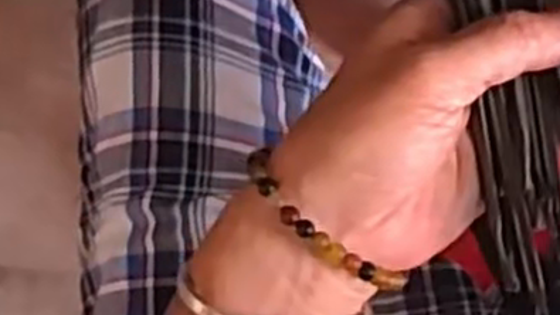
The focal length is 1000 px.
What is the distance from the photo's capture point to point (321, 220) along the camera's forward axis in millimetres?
305

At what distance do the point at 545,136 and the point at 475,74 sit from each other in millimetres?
39

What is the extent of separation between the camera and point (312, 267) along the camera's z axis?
31.4cm

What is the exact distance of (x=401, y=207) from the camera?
31.1 cm

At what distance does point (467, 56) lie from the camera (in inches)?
11.54

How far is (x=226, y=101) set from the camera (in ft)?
1.703

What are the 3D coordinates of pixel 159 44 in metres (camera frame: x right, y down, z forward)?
(-0.062, -0.058, 0.517)

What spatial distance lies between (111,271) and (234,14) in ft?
0.481

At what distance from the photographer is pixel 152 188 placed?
1.651 ft

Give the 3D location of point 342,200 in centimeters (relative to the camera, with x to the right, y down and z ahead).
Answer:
(1.9, 1.3, 30.2)

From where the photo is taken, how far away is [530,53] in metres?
0.300

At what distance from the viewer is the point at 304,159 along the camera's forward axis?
11.95 inches

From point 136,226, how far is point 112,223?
1.7 cm

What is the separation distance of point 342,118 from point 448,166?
4.4 cm

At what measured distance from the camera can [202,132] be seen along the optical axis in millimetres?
511

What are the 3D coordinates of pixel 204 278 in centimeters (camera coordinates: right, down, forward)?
(-2.4, 3.9, 32.4)
